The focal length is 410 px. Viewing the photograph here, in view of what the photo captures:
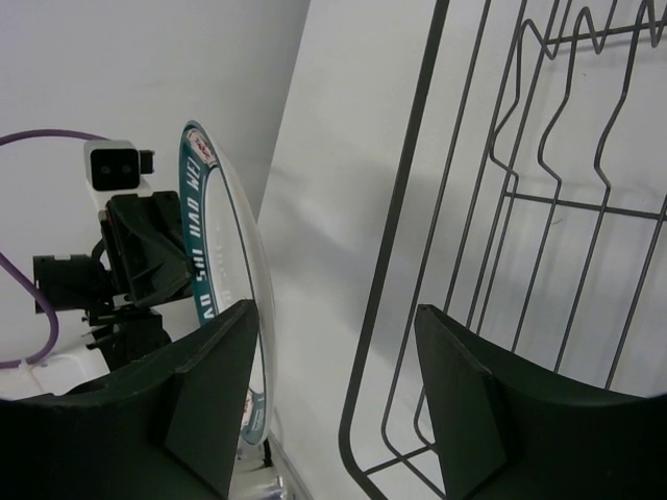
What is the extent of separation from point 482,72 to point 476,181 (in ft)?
0.319

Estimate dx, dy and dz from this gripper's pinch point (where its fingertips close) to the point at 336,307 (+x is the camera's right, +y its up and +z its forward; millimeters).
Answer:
(-3, -42, 345)

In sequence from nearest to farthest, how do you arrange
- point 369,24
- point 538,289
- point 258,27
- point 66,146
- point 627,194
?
point 627,194 → point 538,289 → point 369,24 → point 66,146 → point 258,27

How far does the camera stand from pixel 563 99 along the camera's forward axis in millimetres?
294

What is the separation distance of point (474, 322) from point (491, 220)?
8.5 cm

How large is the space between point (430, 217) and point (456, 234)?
3.5 centimetres

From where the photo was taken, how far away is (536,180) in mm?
308

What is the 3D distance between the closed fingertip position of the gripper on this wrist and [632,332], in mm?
209

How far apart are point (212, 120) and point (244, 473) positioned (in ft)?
1.830

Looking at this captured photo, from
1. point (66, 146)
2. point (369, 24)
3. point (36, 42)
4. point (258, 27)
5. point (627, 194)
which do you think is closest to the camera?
point (627, 194)

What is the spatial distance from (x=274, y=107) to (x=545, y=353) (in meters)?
0.639

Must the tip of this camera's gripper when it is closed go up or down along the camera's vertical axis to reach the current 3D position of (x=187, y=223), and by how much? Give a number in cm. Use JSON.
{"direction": "up", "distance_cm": 4.5}

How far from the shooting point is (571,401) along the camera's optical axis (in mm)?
63

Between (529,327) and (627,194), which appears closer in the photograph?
(627,194)

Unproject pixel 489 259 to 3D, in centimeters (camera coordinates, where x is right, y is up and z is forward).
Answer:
(12.1, -0.4, 33.4)

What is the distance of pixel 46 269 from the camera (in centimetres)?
38.4

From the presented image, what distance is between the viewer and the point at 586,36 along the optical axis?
0.285 m

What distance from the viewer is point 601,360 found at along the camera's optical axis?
0.857 feet

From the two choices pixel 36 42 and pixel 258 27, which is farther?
pixel 258 27

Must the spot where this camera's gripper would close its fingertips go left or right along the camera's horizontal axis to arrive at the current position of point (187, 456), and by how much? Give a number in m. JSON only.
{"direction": "left", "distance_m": 0.029}

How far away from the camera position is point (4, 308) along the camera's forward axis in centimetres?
64.1

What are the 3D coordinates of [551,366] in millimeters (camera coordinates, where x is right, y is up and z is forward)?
(148, -78, 286)

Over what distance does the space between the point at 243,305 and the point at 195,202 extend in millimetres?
166

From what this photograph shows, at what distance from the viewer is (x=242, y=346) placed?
0.428ft

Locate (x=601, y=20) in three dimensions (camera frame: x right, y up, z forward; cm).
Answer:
(17.9, 16.2, 27.9)

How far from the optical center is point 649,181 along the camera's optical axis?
249mm

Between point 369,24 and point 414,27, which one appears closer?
point 414,27
